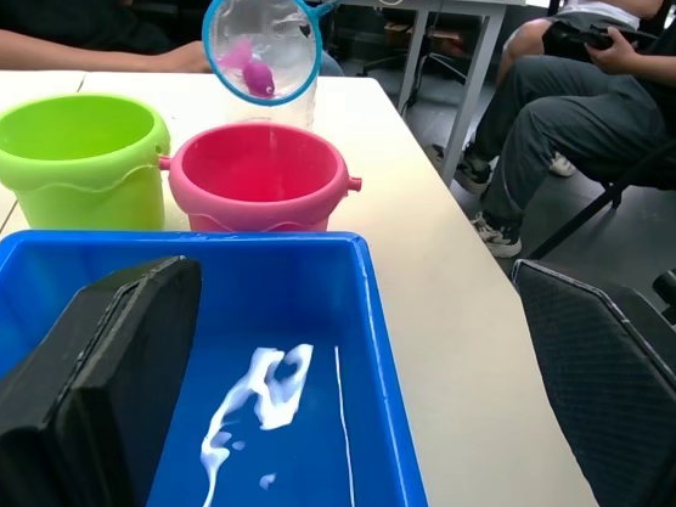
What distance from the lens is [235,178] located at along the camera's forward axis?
33.2 cm

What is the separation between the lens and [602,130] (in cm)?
112.7

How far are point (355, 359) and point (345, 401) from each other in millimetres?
33

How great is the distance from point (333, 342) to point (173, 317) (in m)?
0.205

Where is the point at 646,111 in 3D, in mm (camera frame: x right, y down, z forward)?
(734, -339, 1109)

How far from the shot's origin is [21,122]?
1.074ft

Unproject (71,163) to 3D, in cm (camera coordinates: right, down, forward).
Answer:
(-15.7, -5.3, 28.0)

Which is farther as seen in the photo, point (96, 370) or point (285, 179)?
point (285, 179)

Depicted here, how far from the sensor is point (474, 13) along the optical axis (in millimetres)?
1163

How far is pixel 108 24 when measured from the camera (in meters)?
0.905

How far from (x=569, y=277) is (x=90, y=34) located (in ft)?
3.393

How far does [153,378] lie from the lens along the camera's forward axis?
69 mm

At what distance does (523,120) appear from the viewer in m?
1.206

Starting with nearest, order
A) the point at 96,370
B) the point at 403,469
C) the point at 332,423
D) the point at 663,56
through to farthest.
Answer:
the point at 96,370, the point at 403,469, the point at 332,423, the point at 663,56

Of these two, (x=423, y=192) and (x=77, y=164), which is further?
(x=423, y=192)

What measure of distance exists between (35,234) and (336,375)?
17.3 cm

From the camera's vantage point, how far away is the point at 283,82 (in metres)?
0.334

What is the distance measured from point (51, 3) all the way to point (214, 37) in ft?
2.414

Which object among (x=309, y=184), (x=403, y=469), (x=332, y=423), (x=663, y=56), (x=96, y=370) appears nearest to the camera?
(x=96, y=370)

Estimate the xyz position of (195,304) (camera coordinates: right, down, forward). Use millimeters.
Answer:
(-28, 10, 93)

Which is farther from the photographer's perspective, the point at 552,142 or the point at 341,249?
the point at 552,142

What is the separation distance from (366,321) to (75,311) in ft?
0.524

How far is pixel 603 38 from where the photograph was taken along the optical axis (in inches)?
44.86
